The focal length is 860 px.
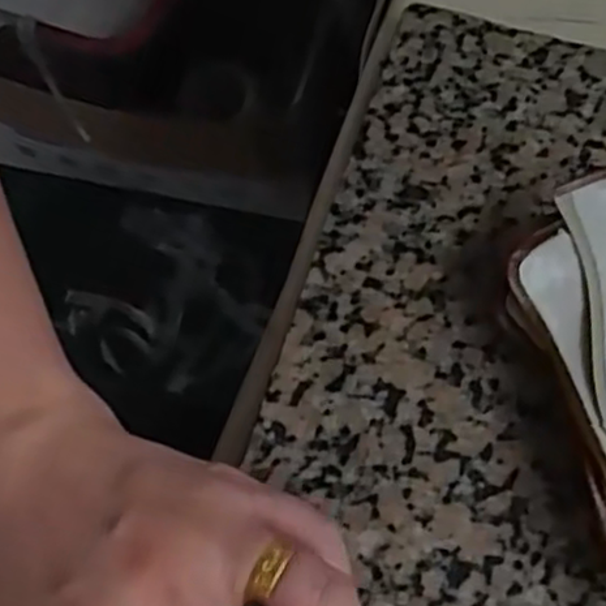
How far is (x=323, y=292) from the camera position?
33.5 cm

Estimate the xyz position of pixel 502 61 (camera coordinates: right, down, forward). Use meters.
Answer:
(0.091, -0.110, 0.382)

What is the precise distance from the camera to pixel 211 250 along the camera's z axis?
1094mm

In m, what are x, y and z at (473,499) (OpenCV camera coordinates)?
(0.060, 0.069, 0.297)

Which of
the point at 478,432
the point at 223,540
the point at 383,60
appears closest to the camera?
the point at 223,540

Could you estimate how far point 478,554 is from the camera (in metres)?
0.289

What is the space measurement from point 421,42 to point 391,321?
0.141 m

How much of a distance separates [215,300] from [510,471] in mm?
787

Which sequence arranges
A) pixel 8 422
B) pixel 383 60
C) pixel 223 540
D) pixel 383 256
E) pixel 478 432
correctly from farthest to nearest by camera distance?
pixel 383 60 > pixel 383 256 > pixel 478 432 > pixel 8 422 > pixel 223 540

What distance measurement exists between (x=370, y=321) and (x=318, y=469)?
0.060m

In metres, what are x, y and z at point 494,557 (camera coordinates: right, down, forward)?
(0.065, 0.087, 0.288)

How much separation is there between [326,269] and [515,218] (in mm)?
80

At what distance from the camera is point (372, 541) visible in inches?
11.53

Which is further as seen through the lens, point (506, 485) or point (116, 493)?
point (506, 485)

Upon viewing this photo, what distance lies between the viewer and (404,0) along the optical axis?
40.3 cm

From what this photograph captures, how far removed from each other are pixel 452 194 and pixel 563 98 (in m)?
0.076

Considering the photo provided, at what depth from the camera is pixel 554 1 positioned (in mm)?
413

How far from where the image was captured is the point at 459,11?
15.64 inches

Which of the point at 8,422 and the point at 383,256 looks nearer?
the point at 8,422

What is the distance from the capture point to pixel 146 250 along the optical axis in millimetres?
1104

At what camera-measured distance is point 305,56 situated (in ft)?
3.189

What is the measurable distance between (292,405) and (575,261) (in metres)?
0.115
